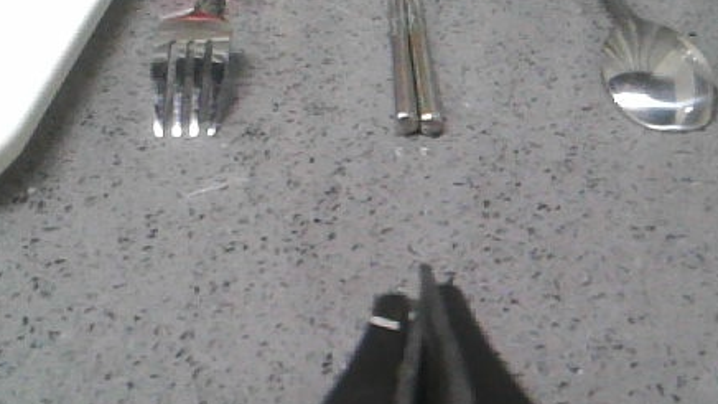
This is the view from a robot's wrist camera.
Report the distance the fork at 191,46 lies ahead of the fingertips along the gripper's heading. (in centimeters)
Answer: Roughly 14.6 centimeters
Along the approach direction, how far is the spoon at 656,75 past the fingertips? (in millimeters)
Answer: Roughly 165 millimeters
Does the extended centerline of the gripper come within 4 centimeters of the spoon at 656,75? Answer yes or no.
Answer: No
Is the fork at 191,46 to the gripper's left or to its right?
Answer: Left
